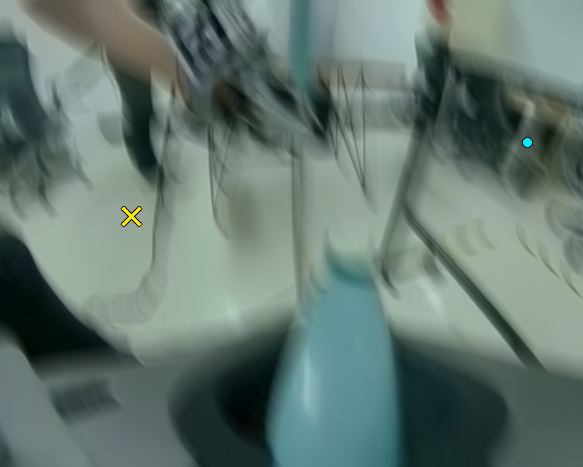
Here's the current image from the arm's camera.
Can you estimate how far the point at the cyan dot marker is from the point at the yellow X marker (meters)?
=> 2.74
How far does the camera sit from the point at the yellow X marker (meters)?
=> 1.35
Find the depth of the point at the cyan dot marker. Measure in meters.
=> 1.19
